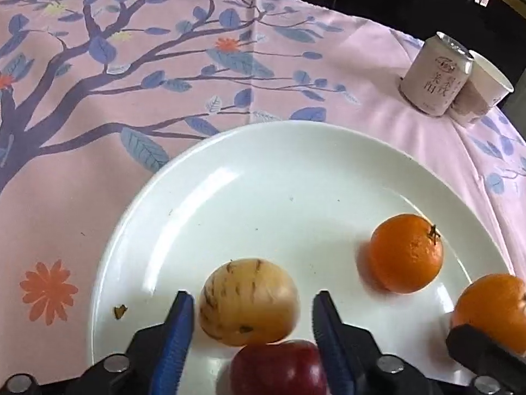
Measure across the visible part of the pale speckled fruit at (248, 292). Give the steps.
True span ≈ 3.3 cm
Opposite edges: (248, 258), (248, 345)
Span in pixels = 345 - 258 = 87 px
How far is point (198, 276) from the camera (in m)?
0.159
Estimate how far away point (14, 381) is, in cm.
6.3
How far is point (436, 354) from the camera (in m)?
0.170
